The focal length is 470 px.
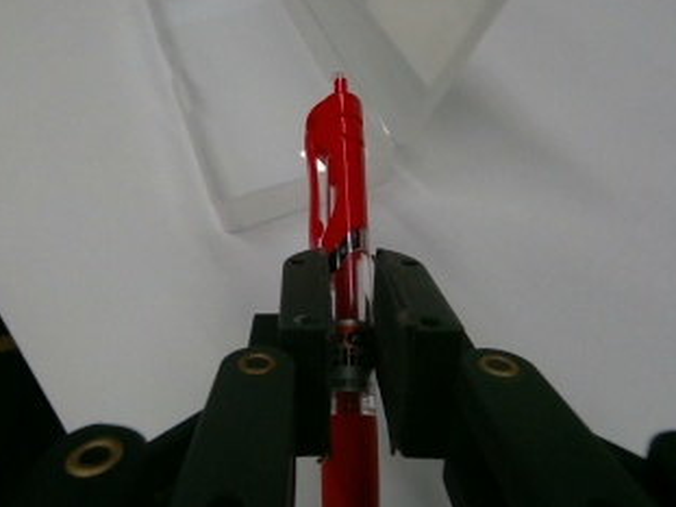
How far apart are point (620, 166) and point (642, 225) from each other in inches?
1.12

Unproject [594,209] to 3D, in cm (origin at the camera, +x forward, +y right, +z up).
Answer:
(18.8, 9.8, 1.7)

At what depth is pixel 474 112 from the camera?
214 mm

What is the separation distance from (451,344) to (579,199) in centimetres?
14.6

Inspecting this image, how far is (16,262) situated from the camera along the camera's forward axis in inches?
6.84

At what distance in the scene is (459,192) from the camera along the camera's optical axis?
7.55 inches

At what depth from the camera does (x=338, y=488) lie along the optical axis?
0.269 ft

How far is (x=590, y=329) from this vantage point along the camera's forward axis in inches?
6.45

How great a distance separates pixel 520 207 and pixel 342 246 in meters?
0.113

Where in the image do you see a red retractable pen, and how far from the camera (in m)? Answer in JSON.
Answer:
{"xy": [340, 199], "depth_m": 0.107}

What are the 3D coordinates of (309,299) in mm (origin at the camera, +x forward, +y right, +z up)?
(81, -5, -8)

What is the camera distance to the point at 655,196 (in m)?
0.191

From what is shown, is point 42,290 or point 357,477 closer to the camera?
point 357,477

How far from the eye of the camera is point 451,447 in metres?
0.074

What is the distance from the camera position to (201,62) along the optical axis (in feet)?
0.762

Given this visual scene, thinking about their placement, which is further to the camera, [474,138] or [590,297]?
[474,138]

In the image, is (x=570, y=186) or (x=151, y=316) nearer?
(x=151, y=316)

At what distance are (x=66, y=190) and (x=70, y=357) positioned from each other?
0.250 ft
